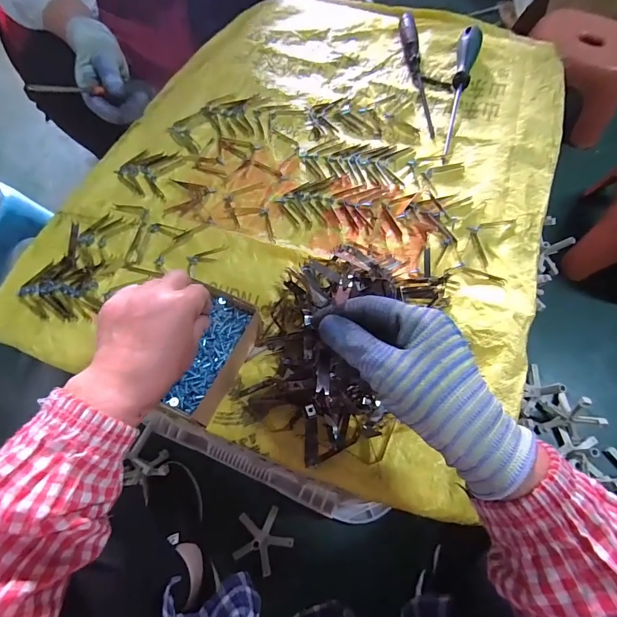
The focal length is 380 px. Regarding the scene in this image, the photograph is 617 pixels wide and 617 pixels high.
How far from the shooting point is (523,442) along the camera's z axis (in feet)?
0.71

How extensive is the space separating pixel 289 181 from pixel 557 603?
0.48 m

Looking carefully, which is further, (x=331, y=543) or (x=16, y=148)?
(x=16, y=148)

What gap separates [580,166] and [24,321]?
1191 millimetres

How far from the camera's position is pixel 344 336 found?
25.7 cm

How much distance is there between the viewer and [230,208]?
499 mm

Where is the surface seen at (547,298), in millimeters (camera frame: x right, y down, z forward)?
(561, -24, 883)

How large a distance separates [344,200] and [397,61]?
287 mm

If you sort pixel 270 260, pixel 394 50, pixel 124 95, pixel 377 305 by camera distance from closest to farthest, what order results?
1. pixel 377 305
2. pixel 270 260
3. pixel 124 95
4. pixel 394 50

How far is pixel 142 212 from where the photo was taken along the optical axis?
470 millimetres

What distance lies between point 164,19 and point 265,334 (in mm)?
676

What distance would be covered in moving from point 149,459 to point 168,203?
19.59 inches

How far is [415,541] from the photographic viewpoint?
26.16 inches

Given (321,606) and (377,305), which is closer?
(377,305)

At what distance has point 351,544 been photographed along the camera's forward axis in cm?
69.0

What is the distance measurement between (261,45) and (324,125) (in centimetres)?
19.6

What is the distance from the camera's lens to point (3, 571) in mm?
220

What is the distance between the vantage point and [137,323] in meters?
0.29

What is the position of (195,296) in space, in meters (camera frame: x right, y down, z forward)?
(-0.097, -0.010, 0.321)

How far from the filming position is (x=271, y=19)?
0.63 m

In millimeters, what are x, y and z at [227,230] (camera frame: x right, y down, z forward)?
(-100, -96, 463)

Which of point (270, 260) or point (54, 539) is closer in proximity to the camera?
point (54, 539)

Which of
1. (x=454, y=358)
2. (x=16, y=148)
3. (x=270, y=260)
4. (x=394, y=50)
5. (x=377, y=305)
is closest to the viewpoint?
(x=454, y=358)
